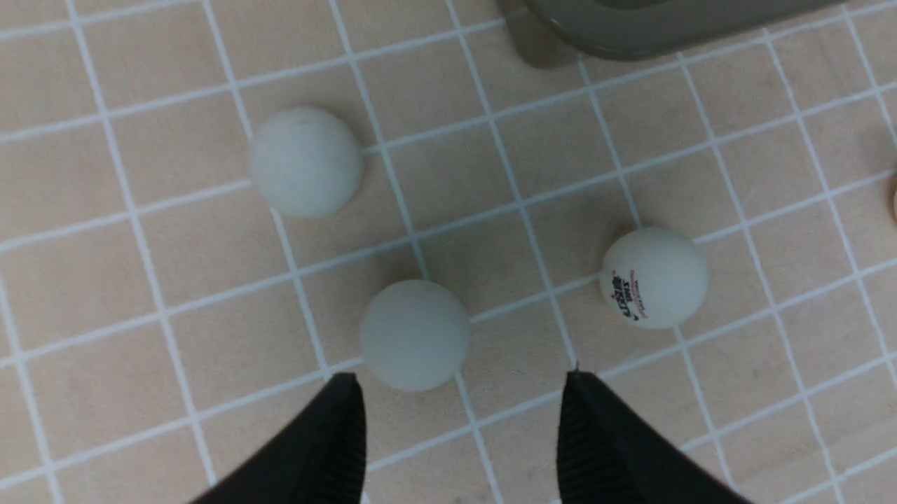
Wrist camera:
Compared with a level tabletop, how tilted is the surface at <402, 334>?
14 degrees
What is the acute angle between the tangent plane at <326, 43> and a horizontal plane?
0 degrees
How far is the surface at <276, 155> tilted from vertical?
63 degrees
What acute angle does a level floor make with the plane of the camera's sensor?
15 degrees
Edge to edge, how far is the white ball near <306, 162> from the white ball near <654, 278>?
9.8 centimetres
